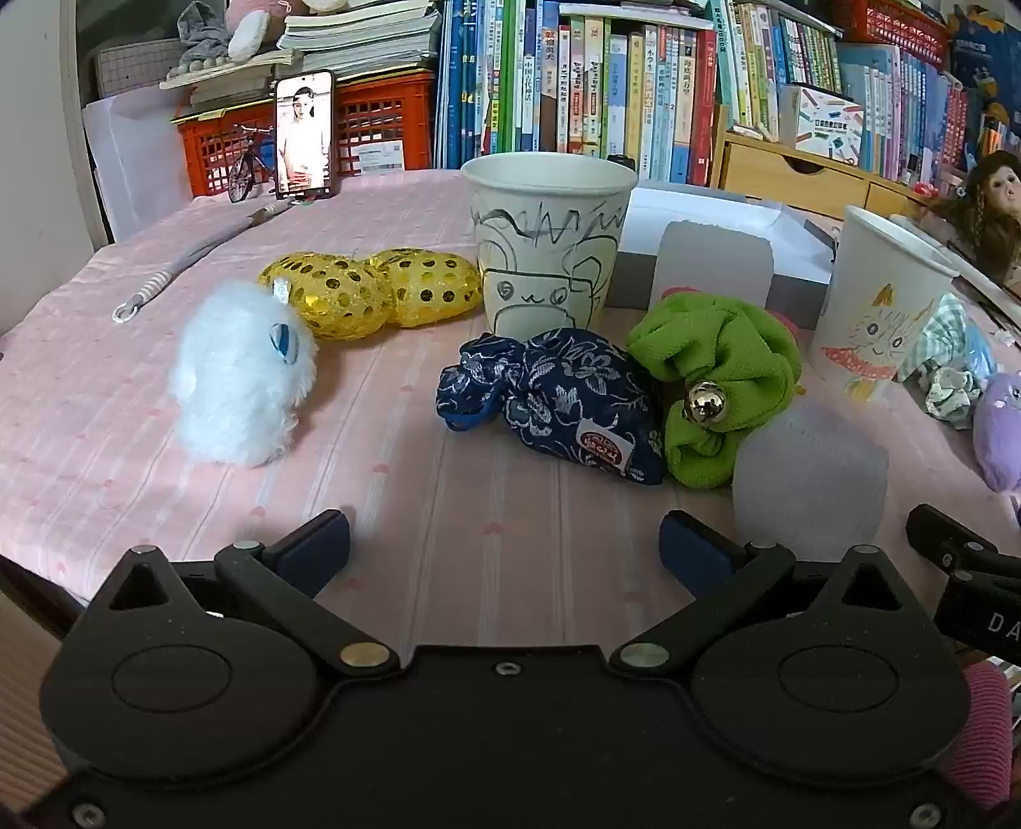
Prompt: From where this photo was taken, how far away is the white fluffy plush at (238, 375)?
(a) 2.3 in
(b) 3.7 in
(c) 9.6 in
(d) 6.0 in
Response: (d)

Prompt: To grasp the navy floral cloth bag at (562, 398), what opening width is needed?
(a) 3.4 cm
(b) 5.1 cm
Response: (b)

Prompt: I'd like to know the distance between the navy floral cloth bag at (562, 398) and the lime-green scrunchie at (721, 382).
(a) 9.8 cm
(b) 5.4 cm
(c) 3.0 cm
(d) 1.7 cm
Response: (b)

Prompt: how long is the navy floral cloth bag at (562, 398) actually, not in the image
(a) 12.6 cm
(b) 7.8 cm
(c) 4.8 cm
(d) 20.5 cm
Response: (b)

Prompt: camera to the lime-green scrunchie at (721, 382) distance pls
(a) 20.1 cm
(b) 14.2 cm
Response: (b)

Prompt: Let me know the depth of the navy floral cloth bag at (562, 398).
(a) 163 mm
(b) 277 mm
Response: (a)

